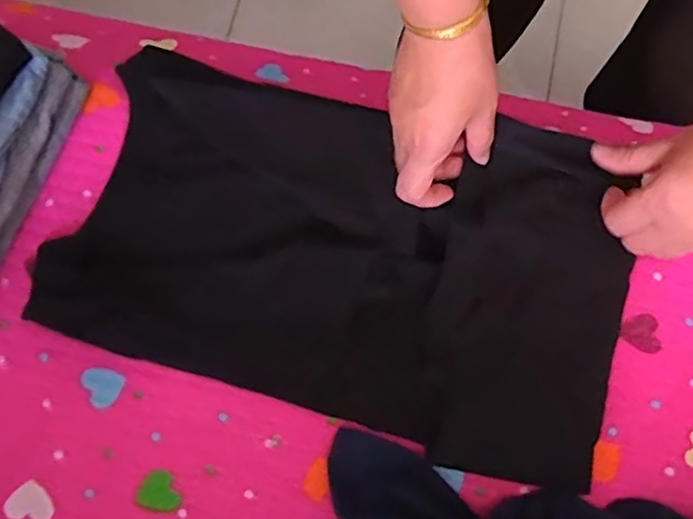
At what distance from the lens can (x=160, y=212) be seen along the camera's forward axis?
52.7 cm

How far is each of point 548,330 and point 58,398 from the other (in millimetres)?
369

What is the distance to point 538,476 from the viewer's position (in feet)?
1.475

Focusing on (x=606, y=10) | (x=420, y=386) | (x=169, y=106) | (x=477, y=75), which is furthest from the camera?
(x=606, y=10)

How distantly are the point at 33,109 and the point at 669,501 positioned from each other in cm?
55.8

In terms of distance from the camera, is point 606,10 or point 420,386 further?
point 606,10

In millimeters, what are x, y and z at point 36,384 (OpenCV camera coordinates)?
(-233, 94, 517)

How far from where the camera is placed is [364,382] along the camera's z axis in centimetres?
48.1

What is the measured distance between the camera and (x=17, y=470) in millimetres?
503

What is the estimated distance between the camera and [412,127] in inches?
16.85

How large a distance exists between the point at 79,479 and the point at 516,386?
1.064 feet

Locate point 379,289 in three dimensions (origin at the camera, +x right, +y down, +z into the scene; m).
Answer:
(0.025, 0.022, 0.485)

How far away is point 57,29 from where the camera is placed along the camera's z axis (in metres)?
0.617

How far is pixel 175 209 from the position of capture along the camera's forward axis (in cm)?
52.7

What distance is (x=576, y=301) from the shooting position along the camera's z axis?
466 mm

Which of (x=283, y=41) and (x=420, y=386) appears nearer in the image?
(x=420, y=386)

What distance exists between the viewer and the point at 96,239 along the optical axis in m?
0.530

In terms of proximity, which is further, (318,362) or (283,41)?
(283,41)

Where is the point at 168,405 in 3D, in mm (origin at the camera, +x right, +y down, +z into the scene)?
(-132, 109, 503)

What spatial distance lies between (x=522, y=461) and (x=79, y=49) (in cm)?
51.4

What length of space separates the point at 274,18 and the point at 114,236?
0.635m

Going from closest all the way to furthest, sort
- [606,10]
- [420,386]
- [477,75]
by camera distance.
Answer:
[477,75] → [420,386] → [606,10]

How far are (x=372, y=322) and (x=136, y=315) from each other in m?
0.183
